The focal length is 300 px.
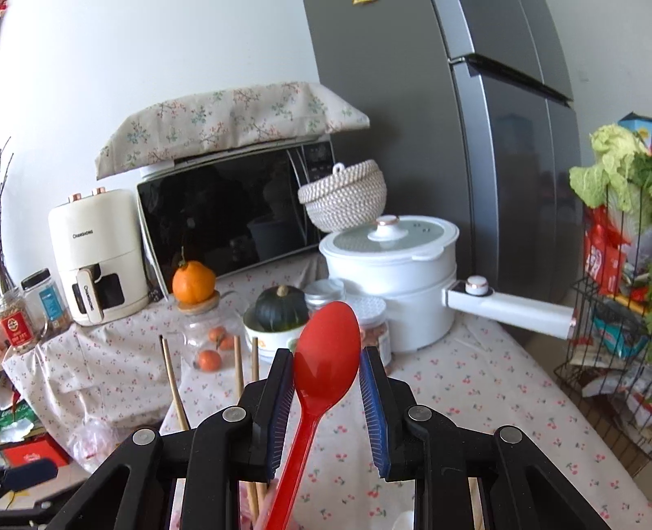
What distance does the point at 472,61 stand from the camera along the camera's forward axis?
0.47 m

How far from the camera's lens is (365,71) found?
2.333ft

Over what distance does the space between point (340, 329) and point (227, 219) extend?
567 millimetres

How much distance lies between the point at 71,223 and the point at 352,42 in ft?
2.87

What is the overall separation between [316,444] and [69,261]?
632 millimetres

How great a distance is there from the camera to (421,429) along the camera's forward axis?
6.0 cm

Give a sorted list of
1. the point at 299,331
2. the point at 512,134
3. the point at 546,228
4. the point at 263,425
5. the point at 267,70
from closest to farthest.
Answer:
the point at 263,425
the point at 299,331
the point at 512,134
the point at 546,228
the point at 267,70

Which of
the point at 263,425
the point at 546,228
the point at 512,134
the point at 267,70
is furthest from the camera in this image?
the point at 267,70

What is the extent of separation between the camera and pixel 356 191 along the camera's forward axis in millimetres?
521

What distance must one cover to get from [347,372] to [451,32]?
0.69 meters

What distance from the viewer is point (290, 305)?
0.51 m

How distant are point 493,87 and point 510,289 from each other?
0.47 m

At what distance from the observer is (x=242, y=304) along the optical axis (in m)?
0.60

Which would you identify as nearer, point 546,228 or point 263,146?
point 263,146

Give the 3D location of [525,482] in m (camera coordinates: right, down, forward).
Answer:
(0.038, 0.041, 0.039)

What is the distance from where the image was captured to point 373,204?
543 millimetres

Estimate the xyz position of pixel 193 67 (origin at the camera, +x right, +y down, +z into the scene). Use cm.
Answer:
(-42.2, -64.8, 72.3)

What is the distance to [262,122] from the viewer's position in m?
0.57

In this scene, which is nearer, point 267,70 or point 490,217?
point 490,217

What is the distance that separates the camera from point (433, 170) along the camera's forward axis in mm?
660

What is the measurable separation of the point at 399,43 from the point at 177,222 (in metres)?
0.67

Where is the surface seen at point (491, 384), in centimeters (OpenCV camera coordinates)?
(23.3, 15.7, 37.2)

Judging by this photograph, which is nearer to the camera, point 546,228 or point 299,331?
point 299,331
